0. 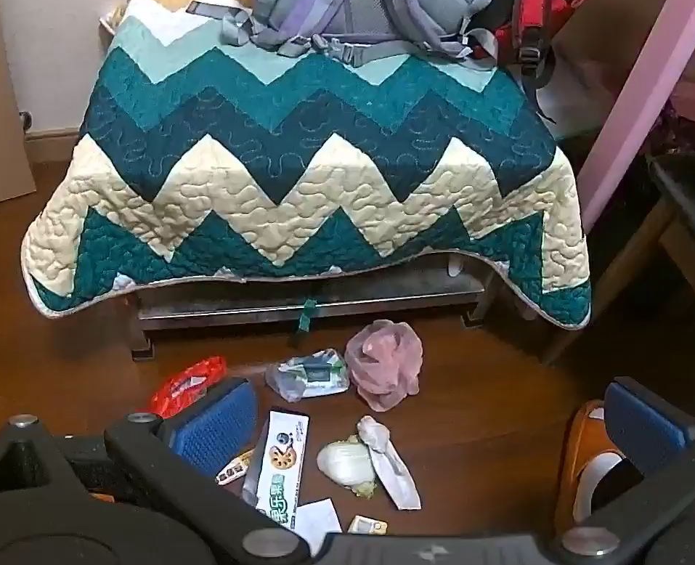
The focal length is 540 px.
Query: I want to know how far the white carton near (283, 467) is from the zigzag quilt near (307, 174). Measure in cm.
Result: Around 37.5 cm
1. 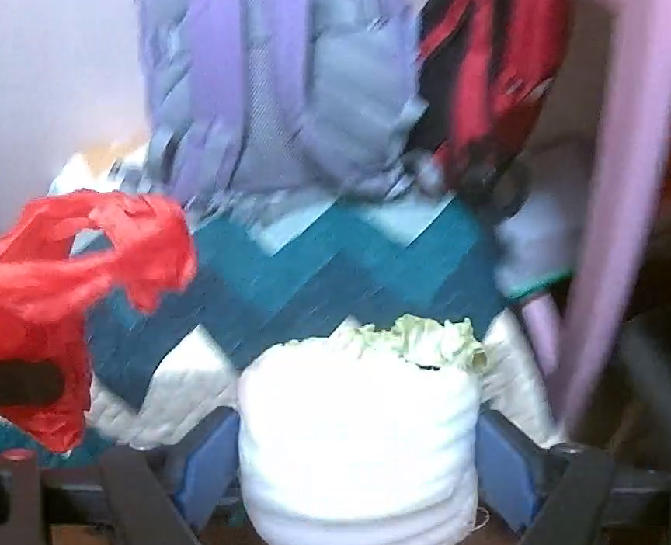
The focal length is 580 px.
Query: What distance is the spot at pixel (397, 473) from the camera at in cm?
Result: Around 10.9 cm
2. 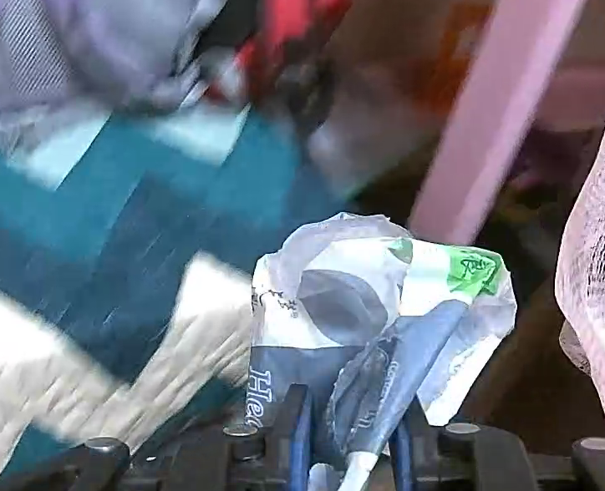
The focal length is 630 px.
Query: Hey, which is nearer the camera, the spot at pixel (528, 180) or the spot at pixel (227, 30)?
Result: The spot at pixel (227, 30)
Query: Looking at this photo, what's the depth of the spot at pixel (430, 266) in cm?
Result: Around 13.9 cm
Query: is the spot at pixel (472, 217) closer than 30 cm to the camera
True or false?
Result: False
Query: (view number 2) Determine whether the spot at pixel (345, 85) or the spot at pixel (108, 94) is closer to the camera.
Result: The spot at pixel (108, 94)
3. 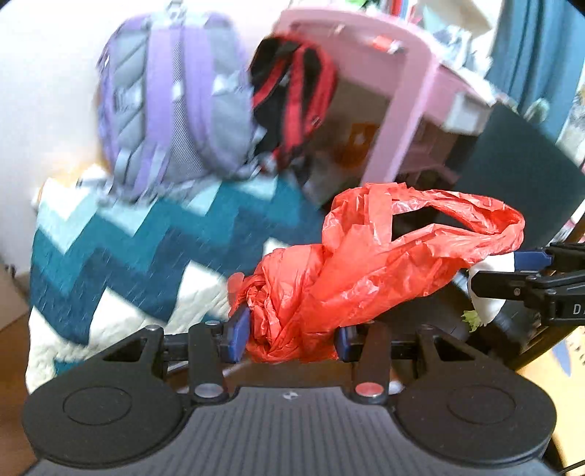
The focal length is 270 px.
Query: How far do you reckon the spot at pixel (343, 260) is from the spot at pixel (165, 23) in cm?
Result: Around 58.8 cm
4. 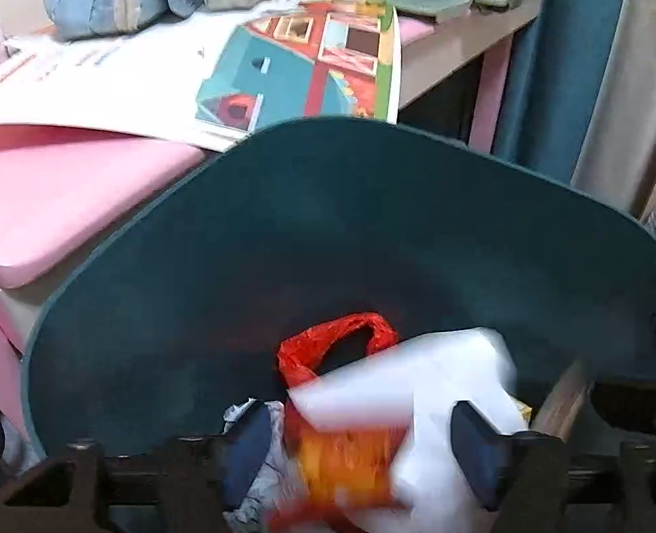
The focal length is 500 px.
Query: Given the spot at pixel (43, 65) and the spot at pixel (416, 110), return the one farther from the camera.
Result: The spot at pixel (416, 110)
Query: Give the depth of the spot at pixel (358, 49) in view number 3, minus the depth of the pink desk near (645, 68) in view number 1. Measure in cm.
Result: 11.8 cm
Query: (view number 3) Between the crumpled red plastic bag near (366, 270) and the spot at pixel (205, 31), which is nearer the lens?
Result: The crumpled red plastic bag near (366, 270)
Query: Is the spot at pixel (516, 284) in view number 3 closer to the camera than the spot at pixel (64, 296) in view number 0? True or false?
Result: True
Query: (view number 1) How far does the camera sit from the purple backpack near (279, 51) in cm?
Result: Around 60.6 cm
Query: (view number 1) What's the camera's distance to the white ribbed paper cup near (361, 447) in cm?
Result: Around 11.1 cm
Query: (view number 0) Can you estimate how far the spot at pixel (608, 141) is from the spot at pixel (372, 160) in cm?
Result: Around 32.5 cm
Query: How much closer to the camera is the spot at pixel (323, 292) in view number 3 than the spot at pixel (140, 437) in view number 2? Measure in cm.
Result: 33.4 cm
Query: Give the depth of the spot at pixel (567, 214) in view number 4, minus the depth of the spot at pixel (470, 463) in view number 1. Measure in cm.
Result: 9.9 cm
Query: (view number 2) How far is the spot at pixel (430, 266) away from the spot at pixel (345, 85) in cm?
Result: Around 77.3 cm
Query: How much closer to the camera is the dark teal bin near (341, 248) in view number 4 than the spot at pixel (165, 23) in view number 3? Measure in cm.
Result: 8.7 cm
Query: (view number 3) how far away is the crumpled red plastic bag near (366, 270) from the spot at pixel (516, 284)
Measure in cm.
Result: Around 19.4 cm
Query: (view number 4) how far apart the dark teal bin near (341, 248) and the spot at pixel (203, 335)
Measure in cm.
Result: Around 9.3 cm
